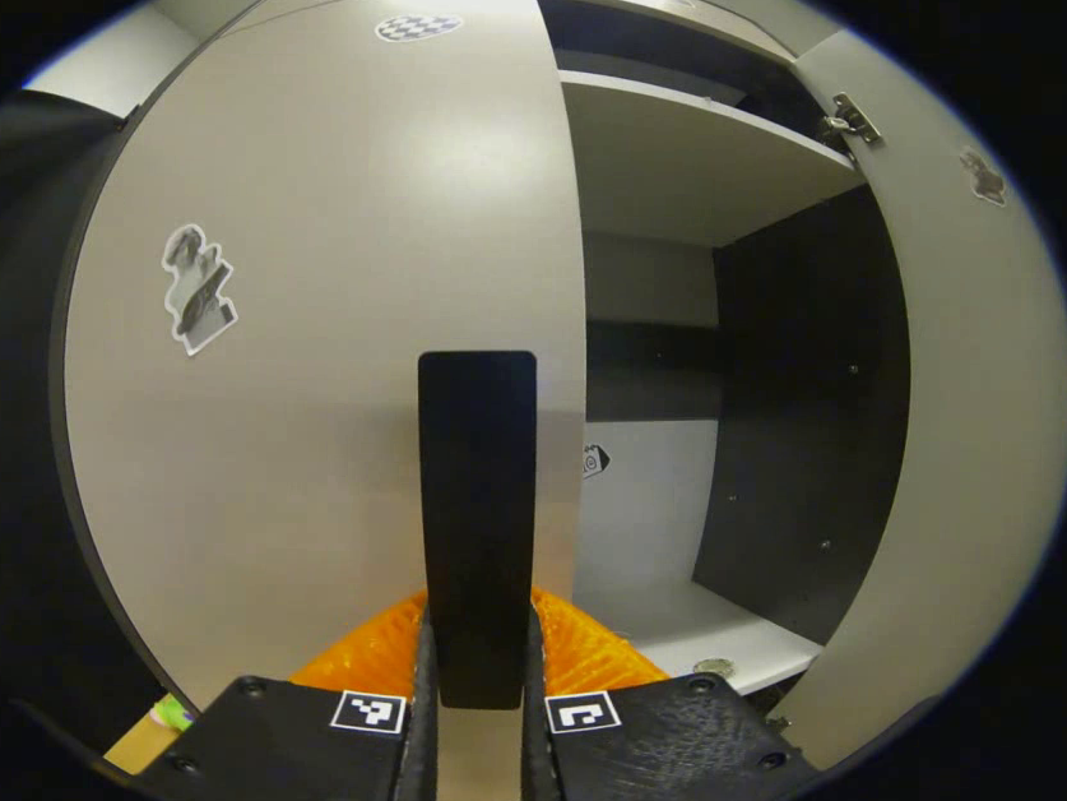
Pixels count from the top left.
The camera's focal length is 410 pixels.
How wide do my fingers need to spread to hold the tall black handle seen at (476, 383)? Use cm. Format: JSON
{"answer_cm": 2.9}
